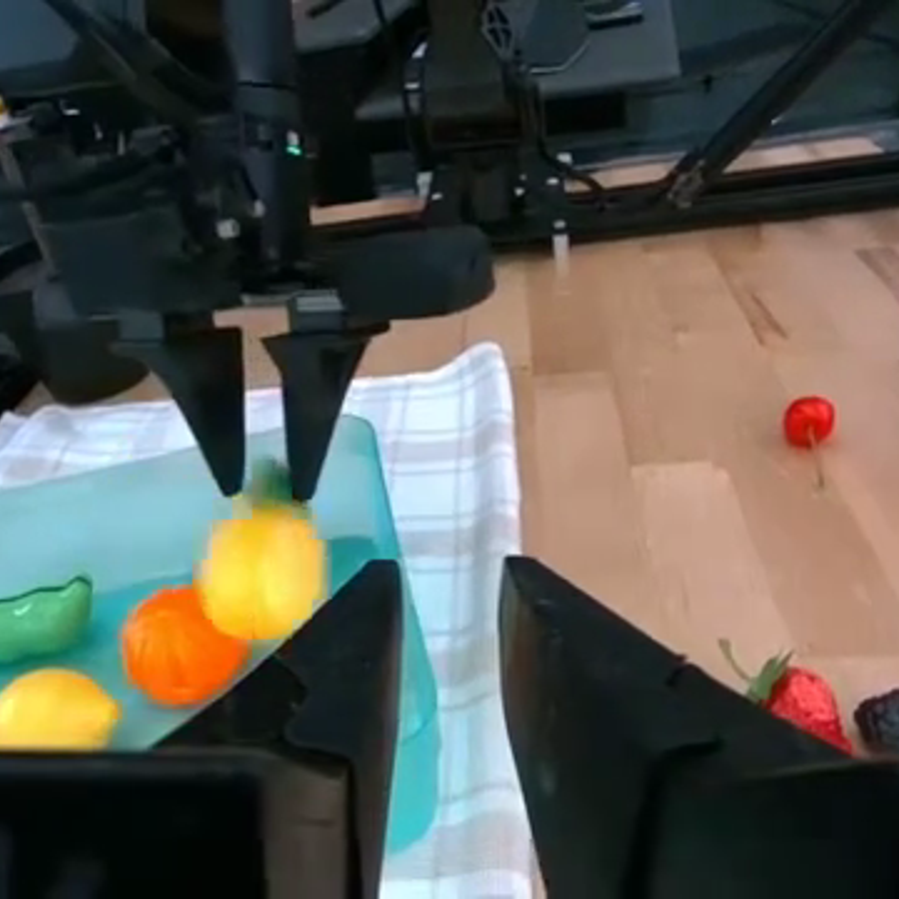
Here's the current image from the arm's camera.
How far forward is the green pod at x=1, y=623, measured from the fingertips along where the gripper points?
Approx. 21.9 cm.
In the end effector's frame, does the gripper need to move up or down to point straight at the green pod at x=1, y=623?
Down.
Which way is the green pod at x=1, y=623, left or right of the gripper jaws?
Left.
